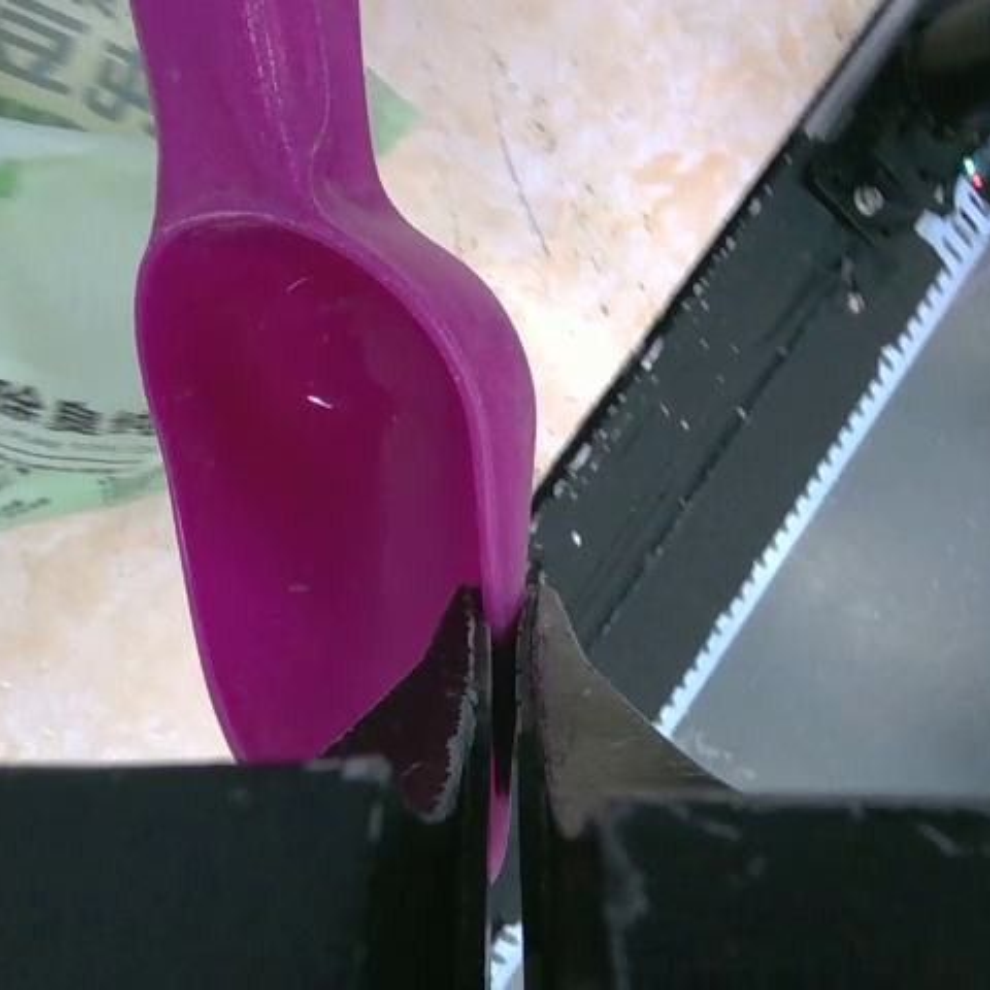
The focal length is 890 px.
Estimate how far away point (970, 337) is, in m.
0.50
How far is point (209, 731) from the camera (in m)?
0.39
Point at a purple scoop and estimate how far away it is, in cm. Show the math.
Position in the image: (328, 341)
Edges: (149, 394), (508, 320)
Size in the image = sqrt((508 - 149)**2 + (394 - 320)**2) = 367 px
True size ~ 5.7 cm
Depth = focal length * true size / size in the image = 890 * 5.7 / 367 = 13.8 cm
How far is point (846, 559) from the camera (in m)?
0.49
